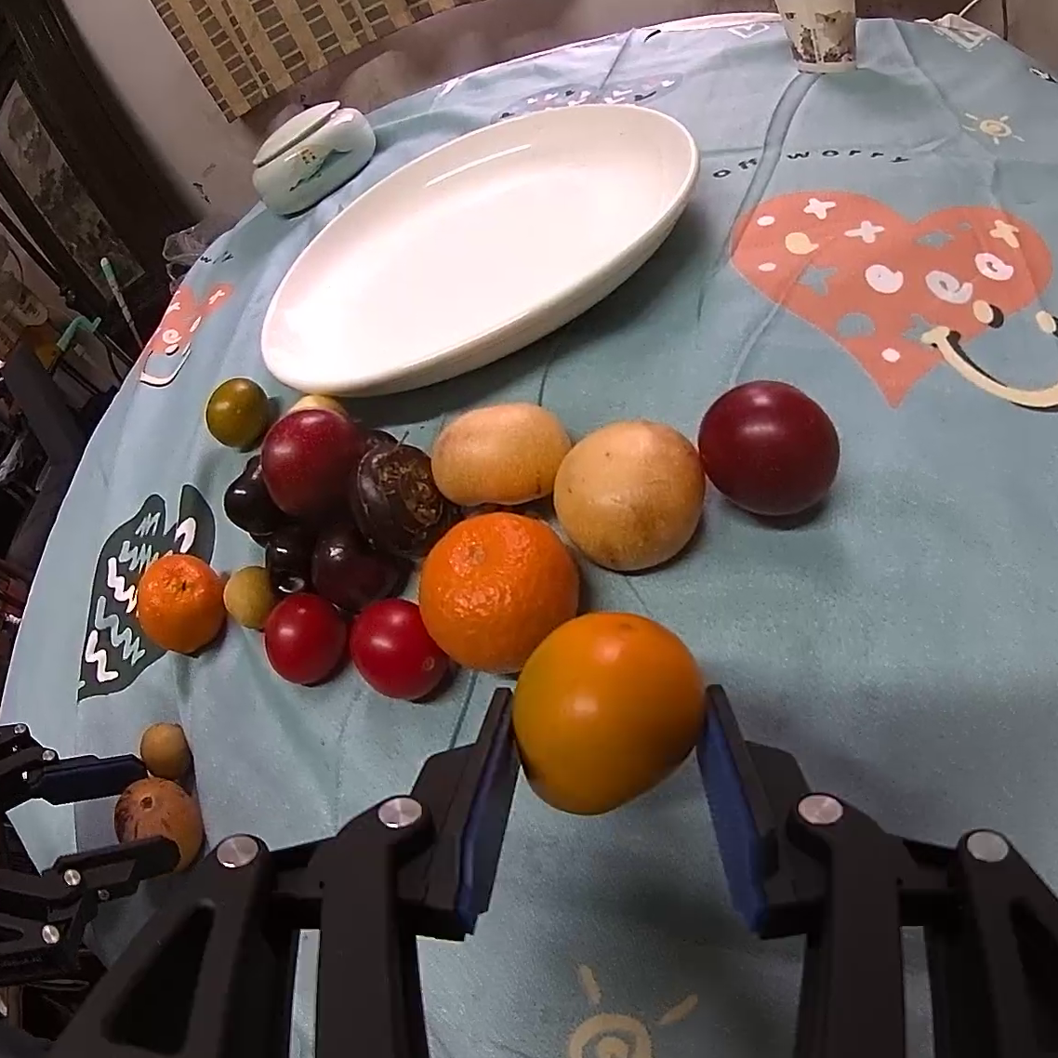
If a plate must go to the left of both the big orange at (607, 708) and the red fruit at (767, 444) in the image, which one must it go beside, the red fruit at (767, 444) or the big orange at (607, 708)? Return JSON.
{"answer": "the big orange"}
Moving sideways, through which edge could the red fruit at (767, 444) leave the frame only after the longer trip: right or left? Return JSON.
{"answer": "left"}
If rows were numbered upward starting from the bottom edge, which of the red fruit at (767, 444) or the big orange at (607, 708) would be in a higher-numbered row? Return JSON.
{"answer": "the red fruit"}
